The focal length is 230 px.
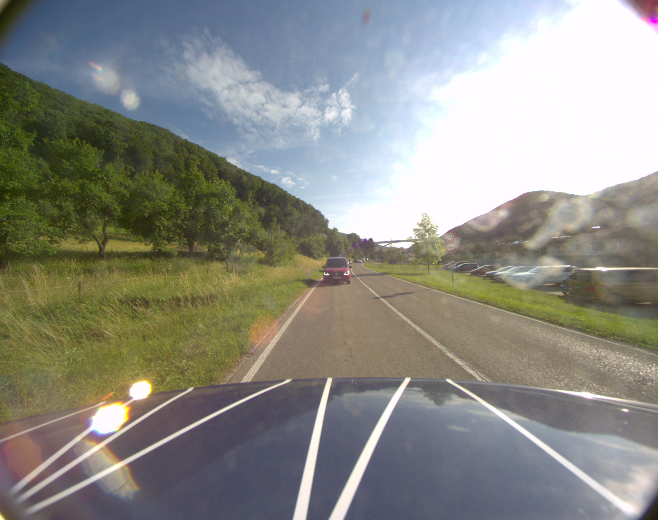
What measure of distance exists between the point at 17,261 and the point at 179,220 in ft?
25.9

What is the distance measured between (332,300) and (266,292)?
3.86 metres

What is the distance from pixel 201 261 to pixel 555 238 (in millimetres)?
53212

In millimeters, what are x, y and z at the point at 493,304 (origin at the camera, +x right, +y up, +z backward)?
(5898, -1502, -8326)

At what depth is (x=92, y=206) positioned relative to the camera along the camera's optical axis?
1368 centimetres

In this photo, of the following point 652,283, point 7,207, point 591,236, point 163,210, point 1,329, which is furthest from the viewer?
point 591,236

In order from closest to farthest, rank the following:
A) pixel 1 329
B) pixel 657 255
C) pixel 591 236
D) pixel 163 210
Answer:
pixel 1 329 < pixel 163 210 < pixel 657 255 < pixel 591 236

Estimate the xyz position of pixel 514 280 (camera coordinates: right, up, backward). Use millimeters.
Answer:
(16355, -1560, -20456)

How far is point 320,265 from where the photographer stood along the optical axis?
41.0 m

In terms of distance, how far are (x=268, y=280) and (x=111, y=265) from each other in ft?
29.8

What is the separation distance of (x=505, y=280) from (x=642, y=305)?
34.8ft

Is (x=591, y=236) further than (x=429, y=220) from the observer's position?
Yes

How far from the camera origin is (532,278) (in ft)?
63.7

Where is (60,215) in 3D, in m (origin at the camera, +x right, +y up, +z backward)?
(-28.52, 4.96, -24.45)

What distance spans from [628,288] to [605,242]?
135ft

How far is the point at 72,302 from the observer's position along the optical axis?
636 cm

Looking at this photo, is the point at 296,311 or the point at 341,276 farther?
the point at 341,276

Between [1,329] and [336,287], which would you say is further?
[336,287]

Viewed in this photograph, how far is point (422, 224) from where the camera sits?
97.1 feet

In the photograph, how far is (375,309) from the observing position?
7.80 metres

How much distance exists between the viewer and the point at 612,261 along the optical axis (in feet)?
101

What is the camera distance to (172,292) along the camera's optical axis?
9048mm

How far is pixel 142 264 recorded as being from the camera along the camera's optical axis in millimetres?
15177
